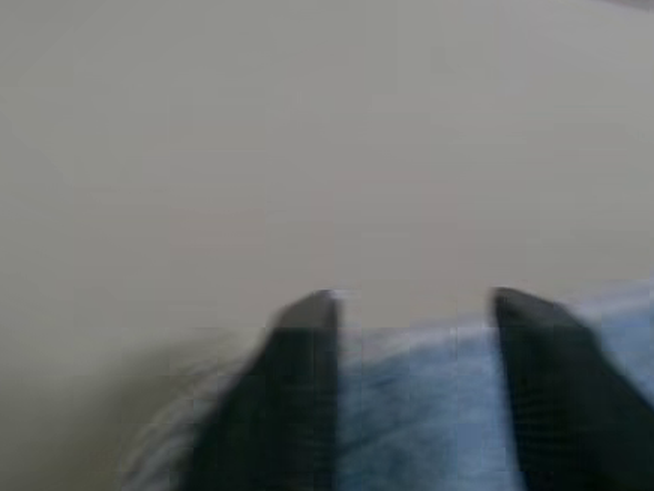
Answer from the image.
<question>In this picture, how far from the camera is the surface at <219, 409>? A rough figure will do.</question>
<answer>~8 centimeters</answer>
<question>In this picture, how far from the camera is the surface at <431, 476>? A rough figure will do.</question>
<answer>~10 centimeters</answer>
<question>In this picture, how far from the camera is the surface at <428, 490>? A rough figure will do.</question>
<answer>~10 centimeters</answer>
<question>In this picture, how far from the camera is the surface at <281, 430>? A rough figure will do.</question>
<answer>~7 centimeters</answer>
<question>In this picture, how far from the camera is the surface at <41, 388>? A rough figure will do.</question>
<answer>~11 centimeters</answer>
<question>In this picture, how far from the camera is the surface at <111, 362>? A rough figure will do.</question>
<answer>~11 centimeters</answer>
